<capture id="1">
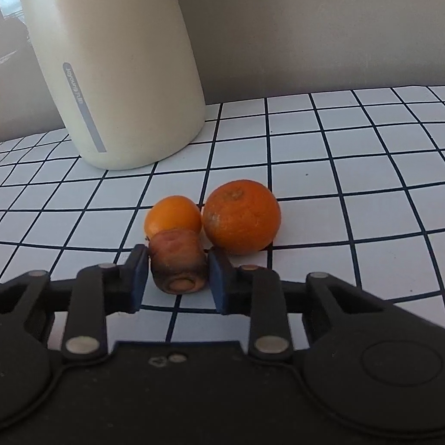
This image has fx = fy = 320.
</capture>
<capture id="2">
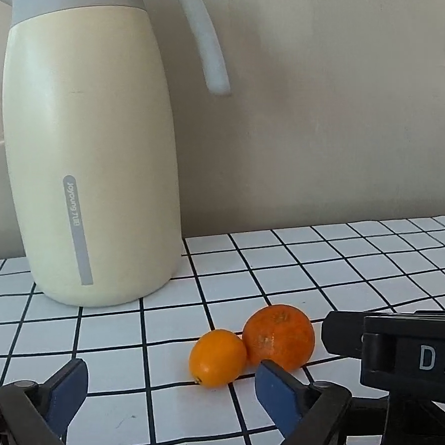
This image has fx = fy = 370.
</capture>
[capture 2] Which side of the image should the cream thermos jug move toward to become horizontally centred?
right

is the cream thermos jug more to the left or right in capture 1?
left

